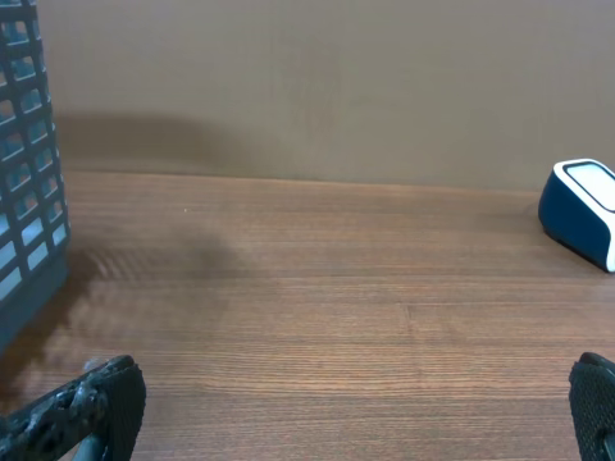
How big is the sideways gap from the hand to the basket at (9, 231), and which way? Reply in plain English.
Probably 24.5 cm left.
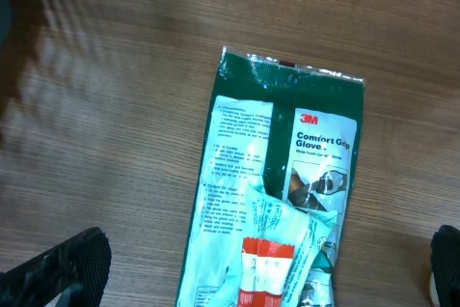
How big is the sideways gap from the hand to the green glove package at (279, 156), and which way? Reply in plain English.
Probably 0.5 cm right.
